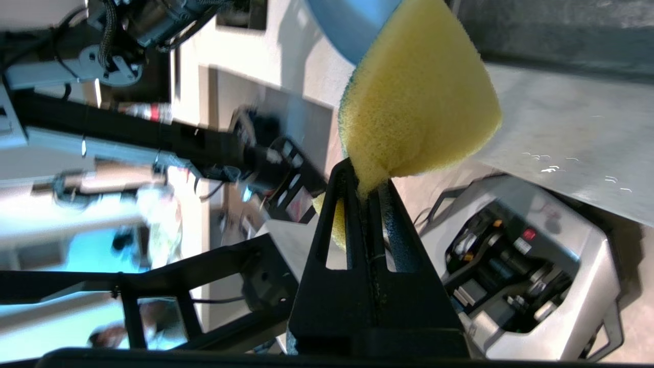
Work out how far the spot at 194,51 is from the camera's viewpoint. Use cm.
116.5 cm, roughly.
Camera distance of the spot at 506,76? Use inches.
It's about 12.8 in away.
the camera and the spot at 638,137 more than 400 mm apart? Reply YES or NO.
NO
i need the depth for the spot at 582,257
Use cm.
I'd say 86.0 cm.
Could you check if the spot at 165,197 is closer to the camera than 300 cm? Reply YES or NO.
YES
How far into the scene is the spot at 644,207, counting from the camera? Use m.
Looks like 0.248 m.
